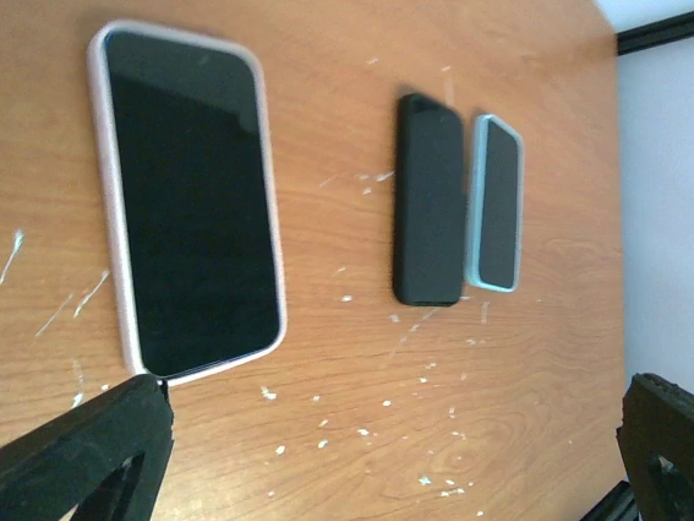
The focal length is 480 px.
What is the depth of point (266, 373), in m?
0.248
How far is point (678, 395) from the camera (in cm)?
7.9
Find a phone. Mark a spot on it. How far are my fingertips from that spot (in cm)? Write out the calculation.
Where the fingertips would meet: at (394, 403), depth ≈ 9.5 cm
Phone: at (178, 95), depth ≈ 20.9 cm
Forward = object depth − fingertip depth = 20.9 − 9.5 = 11.4 cm
Right of the fingertips ≈ -9.3 cm
Down from the fingertips ≈ -9.3 cm
Total distance = √(forward² + right² + down²) = √(11.4² + (-9.3)² + (-9.3)²) = 17.4 cm
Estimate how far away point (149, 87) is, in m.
0.200
